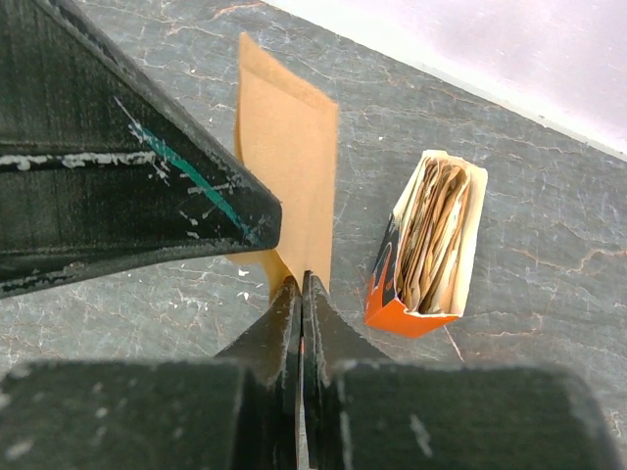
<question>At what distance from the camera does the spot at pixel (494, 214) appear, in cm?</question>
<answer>Somewhere near 49.0 cm.</answer>
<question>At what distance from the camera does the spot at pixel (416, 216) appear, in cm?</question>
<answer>Somewhere near 34.9 cm.</answer>
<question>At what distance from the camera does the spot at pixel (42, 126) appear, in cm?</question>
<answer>Somewhere near 7.6 cm.</answer>
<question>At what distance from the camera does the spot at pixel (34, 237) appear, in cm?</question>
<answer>Somewhere near 8.1 cm.</answer>
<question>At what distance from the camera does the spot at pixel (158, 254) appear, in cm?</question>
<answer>Somewhere near 9.3 cm.</answer>
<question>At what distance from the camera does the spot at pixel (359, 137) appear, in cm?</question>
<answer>Somewhere near 51.6 cm.</answer>
